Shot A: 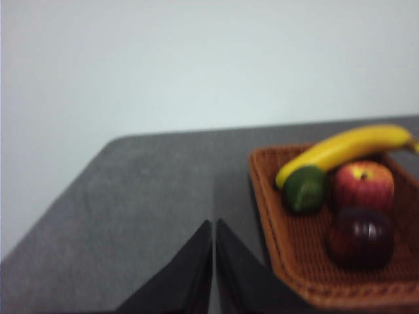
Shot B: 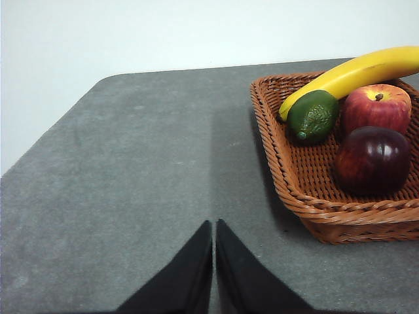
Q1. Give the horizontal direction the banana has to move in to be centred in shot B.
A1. Left

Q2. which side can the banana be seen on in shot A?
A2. Right

